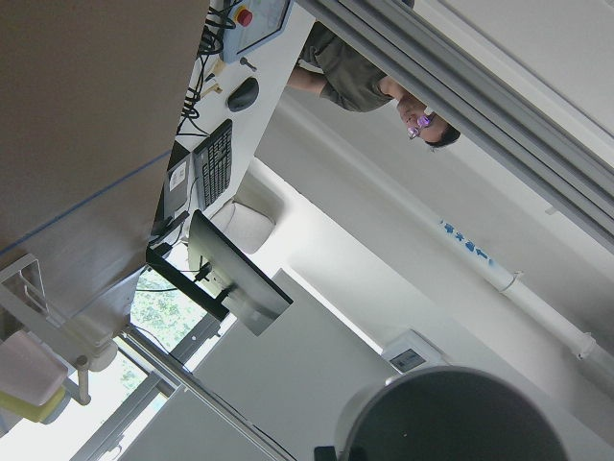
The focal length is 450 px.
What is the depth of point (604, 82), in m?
2.032
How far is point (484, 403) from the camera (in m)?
0.187
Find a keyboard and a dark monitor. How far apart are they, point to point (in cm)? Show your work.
Keyboard: pixel (214, 153), depth ~ 124.5 cm
Dark monitor: pixel (254, 300), depth ~ 115.3 cm
Offset in the image plane ~ 41.5 cm
Depth offset = 124.5 - 115.3 = 9.2 cm
Total distance = sqrt(offset in the image plane**2 + depth offset**2) = sqrt(41.5**2 + 9.2**2) = 42.5 cm
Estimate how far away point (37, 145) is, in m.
0.497
